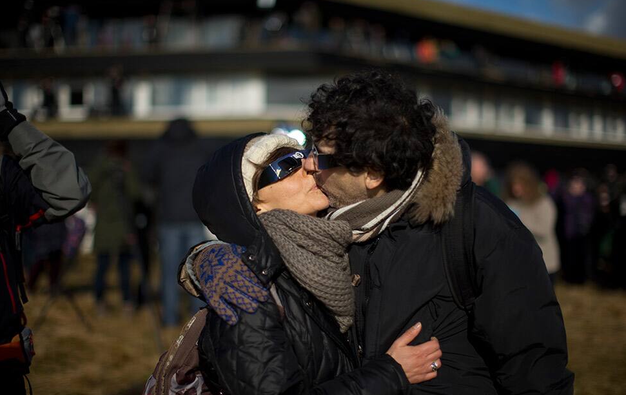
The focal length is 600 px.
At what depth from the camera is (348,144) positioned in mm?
2056

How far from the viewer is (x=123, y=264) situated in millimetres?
8214

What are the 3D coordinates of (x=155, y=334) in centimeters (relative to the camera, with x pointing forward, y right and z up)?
(696, -182, -158)

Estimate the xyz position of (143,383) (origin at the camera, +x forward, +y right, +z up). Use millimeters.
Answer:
(5286, -1488, -1632)

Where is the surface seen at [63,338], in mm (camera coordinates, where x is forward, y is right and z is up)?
(6879, -2850, -1609)

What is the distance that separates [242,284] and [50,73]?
26526 millimetres

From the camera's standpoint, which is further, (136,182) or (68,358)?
(136,182)

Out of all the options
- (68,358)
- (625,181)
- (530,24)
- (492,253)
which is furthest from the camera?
(530,24)

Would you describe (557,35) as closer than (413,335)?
No

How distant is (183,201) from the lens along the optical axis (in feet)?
23.1

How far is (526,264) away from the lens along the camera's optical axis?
2027 mm

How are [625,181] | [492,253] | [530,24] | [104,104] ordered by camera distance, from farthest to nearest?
1. [530,24]
2. [104,104]
3. [625,181]
4. [492,253]

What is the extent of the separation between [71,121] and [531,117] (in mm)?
21891

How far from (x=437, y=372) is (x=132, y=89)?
24.8 metres

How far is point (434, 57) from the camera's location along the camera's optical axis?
91.3 feet

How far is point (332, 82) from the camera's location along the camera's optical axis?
223 cm

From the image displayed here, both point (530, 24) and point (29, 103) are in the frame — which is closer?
point (29, 103)

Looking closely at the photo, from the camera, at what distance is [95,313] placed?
27.3ft

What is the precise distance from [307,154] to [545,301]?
3.27 feet

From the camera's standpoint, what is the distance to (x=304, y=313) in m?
2.00

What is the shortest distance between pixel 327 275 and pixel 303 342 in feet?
0.75

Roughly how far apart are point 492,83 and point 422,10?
483cm

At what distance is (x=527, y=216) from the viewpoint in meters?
7.44
